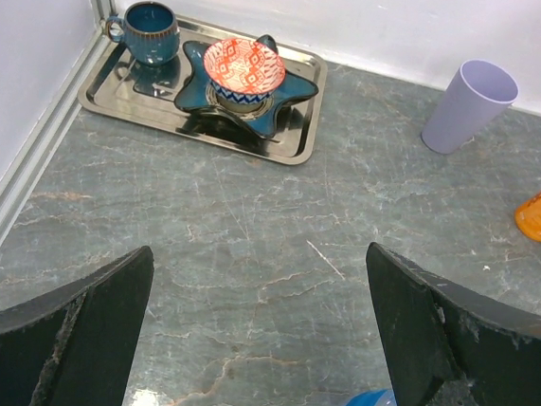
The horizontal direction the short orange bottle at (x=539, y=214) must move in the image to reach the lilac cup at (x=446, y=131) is left.
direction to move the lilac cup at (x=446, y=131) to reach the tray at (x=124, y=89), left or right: left
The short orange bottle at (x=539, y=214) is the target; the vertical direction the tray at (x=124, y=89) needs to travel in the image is down.
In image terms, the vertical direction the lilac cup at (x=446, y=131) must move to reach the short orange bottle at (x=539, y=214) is down.
